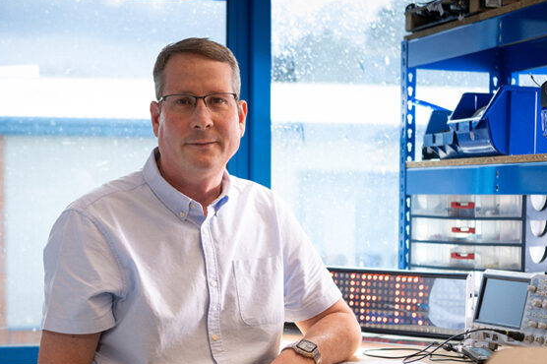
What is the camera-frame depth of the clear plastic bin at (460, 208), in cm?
282.6
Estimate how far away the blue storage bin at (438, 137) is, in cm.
282.0
